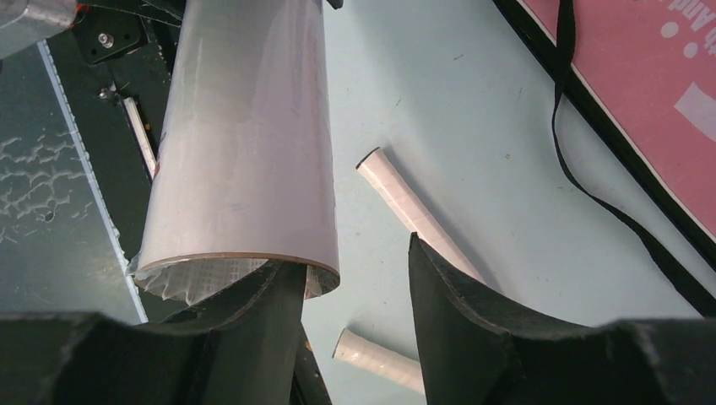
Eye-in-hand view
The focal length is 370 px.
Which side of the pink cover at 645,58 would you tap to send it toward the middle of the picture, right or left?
Right.

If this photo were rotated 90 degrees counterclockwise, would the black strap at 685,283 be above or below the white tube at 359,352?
Above.

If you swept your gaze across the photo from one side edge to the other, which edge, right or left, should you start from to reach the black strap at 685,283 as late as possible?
Left.

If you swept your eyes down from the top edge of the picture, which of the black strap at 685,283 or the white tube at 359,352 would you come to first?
The black strap.

